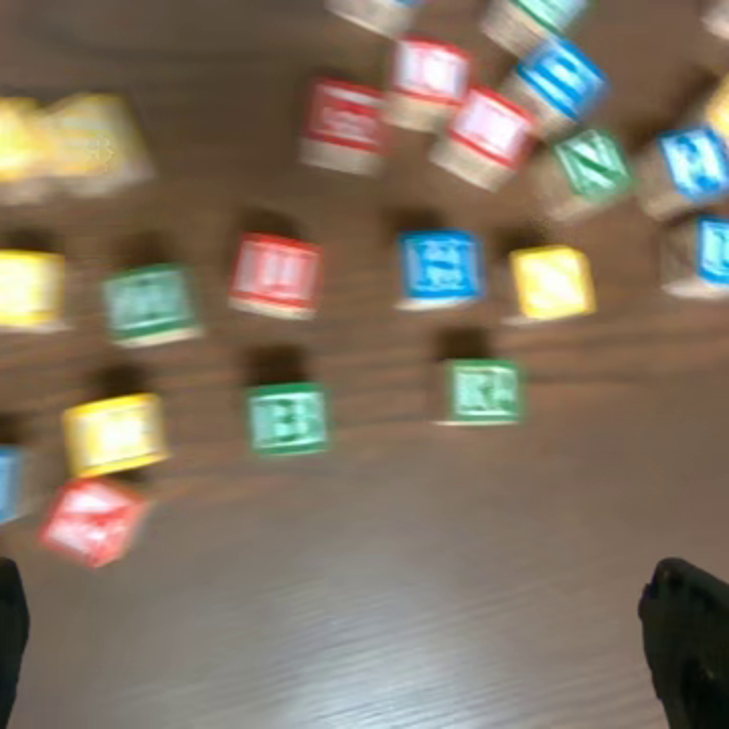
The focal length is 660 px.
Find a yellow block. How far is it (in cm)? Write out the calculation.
Location: (110, 426)
Endpoints: (68, 442), (160, 427)
Span in the image = √((160 - 68)² + (442 - 427)²) = 93 px
Actual span ≈ 3.9 cm
Distance from the camera = focal length × actual span / span in the image = 660 × 3.9 / 93 = 27.7 cm
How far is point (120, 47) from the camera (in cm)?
32.4
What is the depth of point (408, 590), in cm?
31.5
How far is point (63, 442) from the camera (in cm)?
30.7
